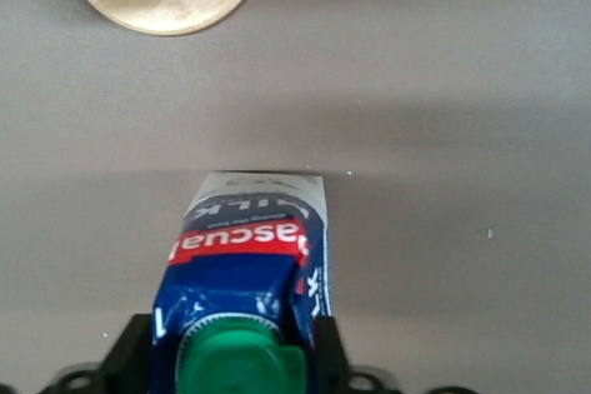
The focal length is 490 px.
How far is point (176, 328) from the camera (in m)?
0.142
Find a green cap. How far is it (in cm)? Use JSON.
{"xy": [240, 379], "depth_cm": 13.2}
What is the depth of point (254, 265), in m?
0.148
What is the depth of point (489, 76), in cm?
30.4
